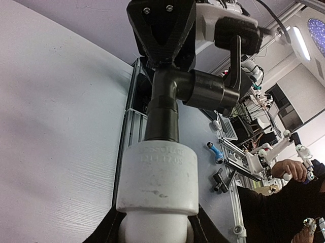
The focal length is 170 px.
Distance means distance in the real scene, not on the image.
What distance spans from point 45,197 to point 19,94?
0.802 feet

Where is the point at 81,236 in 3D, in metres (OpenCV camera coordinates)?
(-0.148, 0.226, 0.256)

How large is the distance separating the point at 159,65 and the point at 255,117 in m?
4.28

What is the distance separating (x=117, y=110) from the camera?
516mm

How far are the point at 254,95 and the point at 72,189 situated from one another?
120.39 inches

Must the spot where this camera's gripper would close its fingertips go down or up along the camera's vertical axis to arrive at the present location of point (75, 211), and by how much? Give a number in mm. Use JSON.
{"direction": "down", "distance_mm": 132}

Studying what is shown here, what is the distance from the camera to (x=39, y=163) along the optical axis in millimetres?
283

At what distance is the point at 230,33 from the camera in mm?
163

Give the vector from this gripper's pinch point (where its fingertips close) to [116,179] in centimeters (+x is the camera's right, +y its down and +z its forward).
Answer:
(-10.1, 9.4, 29.5)

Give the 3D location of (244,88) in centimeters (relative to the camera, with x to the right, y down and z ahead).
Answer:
(83.1, -29.1, 151.0)

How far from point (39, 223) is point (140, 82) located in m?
0.54

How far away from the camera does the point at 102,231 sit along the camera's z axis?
2.50 inches

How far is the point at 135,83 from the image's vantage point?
62.3 centimetres

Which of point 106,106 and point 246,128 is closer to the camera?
point 106,106

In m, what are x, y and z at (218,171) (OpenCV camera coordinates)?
(0.244, 0.216, 0.654)

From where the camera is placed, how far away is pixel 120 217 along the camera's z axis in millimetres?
78

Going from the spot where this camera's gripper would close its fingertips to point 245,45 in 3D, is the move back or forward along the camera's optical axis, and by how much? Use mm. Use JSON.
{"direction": "forward", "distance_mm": 73}

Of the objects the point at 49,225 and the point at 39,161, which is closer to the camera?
the point at 49,225

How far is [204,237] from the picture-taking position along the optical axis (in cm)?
6.3

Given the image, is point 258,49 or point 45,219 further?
point 45,219

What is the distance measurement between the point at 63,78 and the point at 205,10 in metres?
0.42

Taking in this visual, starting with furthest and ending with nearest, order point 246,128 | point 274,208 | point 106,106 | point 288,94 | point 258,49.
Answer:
point 288,94, point 246,128, point 274,208, point 106,106, point 258,49

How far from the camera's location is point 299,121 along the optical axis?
3534mm

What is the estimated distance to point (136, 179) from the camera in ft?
0.21

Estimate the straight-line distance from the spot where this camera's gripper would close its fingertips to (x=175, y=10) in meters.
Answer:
0.15

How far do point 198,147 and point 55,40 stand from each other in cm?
67.4

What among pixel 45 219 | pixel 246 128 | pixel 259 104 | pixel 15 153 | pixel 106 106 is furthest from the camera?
pixel 259 104
